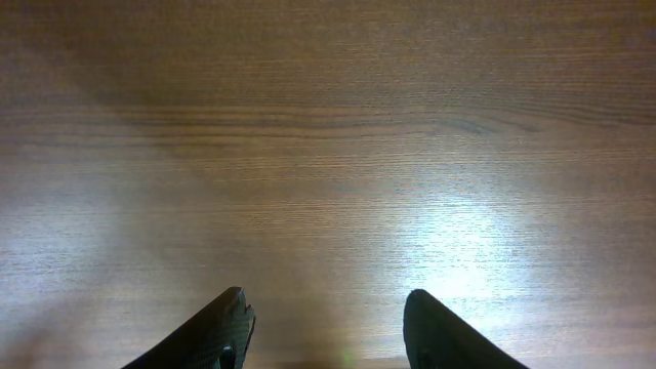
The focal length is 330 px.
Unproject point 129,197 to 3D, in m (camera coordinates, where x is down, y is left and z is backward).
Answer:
(0.014, 0.194, -0.329)

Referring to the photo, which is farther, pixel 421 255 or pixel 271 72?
pixel 421 255

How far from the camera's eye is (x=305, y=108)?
302 mm

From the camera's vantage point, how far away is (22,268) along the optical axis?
13.95 inches

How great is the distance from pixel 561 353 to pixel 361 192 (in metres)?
0.338

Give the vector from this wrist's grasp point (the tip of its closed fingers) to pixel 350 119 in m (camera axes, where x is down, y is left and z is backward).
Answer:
(-0.094, -0.023, -0.212)

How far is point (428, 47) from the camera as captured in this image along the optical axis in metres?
0.287

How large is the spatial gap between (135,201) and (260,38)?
0.201 metres

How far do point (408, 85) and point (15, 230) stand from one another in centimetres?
41.8

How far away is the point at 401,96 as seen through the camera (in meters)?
0.301

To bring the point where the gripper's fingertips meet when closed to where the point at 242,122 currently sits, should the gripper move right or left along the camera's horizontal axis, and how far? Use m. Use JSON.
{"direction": "left", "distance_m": 0.076}

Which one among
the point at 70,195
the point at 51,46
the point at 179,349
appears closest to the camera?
the point at 179,349

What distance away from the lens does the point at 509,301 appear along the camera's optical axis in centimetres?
38.2

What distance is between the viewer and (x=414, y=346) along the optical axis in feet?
0.288

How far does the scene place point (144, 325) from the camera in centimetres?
38.4

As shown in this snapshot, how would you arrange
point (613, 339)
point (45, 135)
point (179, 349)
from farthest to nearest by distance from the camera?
point (613, 339) → point (45, 135) → point (179, 349)

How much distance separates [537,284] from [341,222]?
0.238 m

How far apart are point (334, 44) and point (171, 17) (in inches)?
5.43

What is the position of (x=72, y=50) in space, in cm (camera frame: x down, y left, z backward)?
(-11.4, 21.7, -28.3)

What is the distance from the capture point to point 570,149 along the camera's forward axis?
321 mm

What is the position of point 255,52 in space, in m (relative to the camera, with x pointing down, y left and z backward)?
(-0.112, 0.060, -0.286)

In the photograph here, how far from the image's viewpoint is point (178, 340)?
0.062 m

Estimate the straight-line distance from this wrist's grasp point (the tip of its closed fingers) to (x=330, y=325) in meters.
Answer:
0.322

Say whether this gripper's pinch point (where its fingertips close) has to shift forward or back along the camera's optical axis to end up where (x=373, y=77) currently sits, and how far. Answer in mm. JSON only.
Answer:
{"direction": "forward", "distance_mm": 200}

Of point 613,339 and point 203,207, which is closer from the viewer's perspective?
point 203,207

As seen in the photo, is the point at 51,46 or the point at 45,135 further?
the point at 45,135

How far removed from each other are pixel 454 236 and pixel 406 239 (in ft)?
0.168
